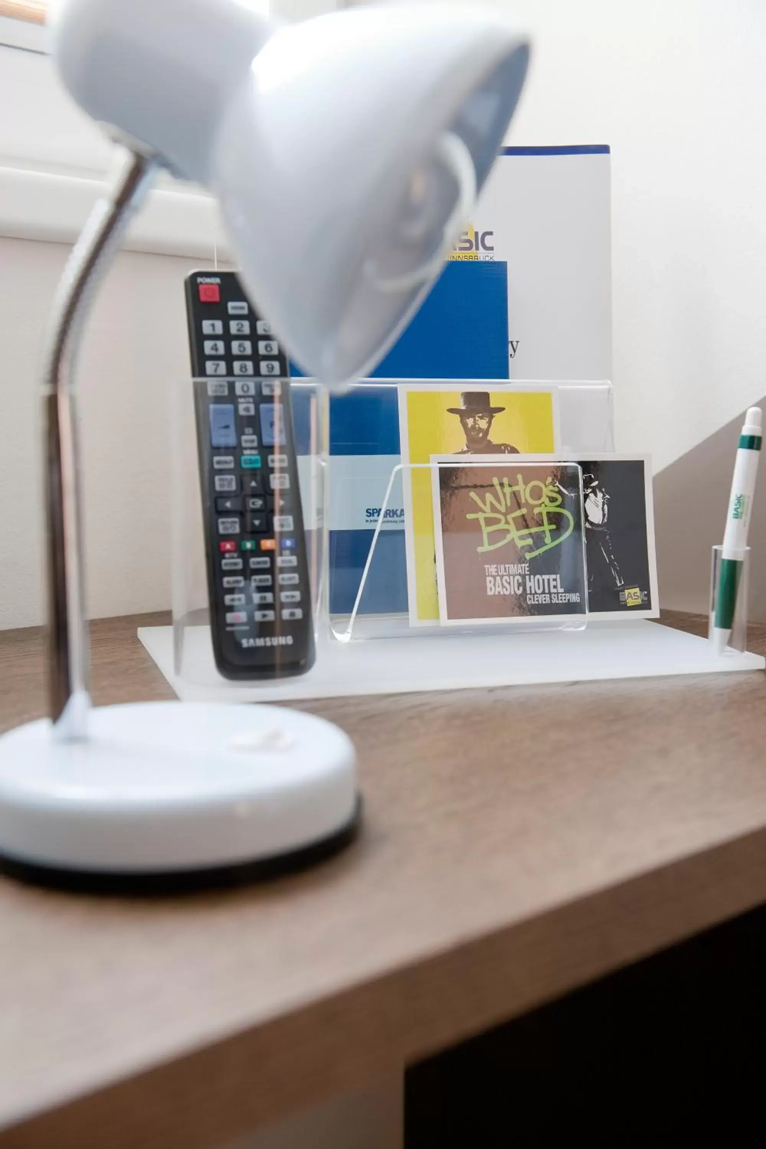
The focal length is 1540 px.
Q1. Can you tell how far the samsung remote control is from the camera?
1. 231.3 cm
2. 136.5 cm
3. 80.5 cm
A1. 3

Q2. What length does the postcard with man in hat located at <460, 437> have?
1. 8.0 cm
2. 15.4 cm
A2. 2

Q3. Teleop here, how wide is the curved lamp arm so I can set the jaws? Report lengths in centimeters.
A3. 1.1 cm.

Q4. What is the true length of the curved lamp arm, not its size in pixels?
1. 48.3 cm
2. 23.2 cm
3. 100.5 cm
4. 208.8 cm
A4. 2

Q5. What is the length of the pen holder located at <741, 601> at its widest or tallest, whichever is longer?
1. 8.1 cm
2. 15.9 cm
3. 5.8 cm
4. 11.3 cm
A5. 3

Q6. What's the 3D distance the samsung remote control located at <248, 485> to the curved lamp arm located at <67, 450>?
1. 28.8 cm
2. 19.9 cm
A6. 2

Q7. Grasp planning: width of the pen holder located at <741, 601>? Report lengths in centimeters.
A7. 2.0 cm.

